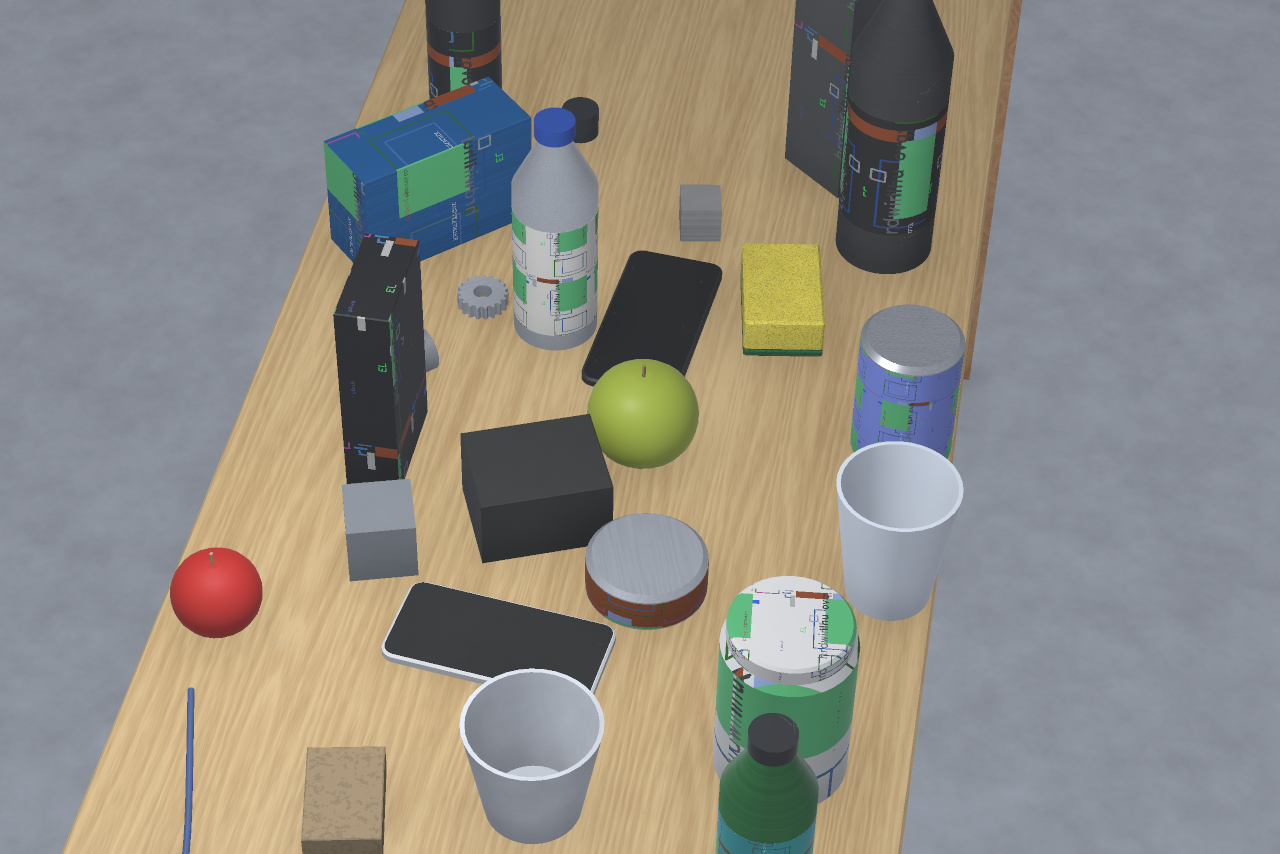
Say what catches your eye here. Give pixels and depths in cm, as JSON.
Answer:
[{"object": "box", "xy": [344, 800], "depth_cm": 174.6}, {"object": "can", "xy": [646, 571], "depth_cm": 187.5}]

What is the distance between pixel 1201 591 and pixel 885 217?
945 mm

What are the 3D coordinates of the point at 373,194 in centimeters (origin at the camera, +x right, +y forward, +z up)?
(-20.2, 207.9, 17.6)

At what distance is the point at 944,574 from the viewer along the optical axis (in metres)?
2.91

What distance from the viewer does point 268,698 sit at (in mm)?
1834

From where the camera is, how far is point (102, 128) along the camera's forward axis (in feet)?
11.24

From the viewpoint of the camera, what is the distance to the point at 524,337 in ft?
6.85

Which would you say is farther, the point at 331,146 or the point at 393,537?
the point at 331,146

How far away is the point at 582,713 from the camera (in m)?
1.75

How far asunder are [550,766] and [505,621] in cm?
12.8

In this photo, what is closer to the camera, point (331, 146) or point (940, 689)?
point (331, 146)

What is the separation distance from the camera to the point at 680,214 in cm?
217.4

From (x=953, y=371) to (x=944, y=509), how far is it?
0.365ft

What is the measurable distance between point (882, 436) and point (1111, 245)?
4.629 ft

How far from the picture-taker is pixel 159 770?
1789 mm

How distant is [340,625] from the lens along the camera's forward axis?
1.88 meters

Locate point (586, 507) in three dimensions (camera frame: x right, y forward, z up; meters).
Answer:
(-0.037, 1.910, -0.056)

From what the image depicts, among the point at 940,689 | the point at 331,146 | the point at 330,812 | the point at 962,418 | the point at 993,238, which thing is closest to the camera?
the point at 330,812
